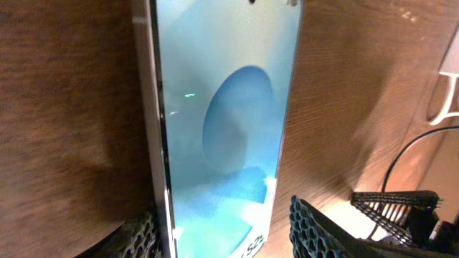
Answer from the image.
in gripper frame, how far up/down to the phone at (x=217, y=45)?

Up: 2.5 inches

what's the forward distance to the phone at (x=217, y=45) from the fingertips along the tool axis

0.4 inches

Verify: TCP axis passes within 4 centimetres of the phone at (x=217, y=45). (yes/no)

No

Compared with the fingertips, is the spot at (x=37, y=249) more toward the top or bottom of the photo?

Bottom

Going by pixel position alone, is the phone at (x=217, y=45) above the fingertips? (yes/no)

Yes

